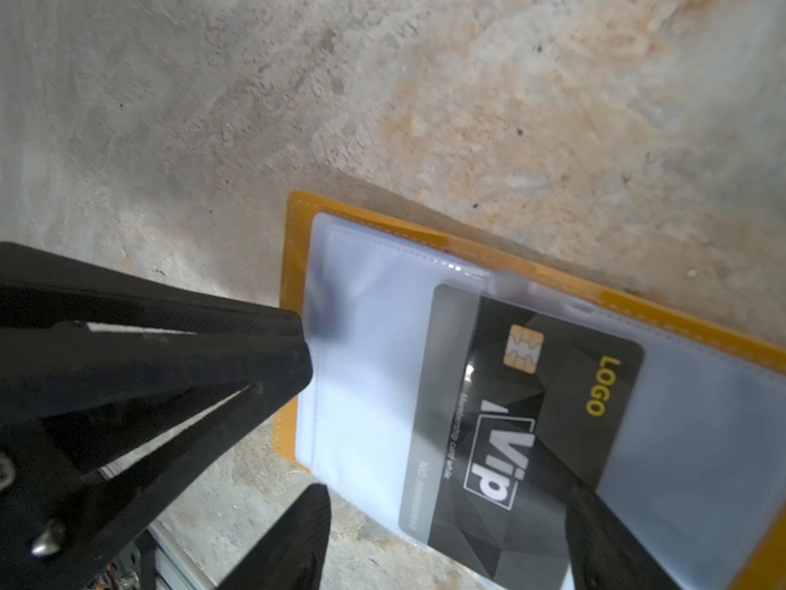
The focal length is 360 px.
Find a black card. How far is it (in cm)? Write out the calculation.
Location: (529, 379)
Opposite edges: (415, 419), (600, 476)
Apparent span = √((600 - 415)² + (476 - 419)²) = 194 px
Real span ≈ 5.7 cm
Distance = focal length · real span / apparent span = 360 · 5.7 / 194 = 10.6 cm
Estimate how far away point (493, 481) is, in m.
0.112
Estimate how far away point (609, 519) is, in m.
0.076
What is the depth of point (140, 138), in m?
0.190
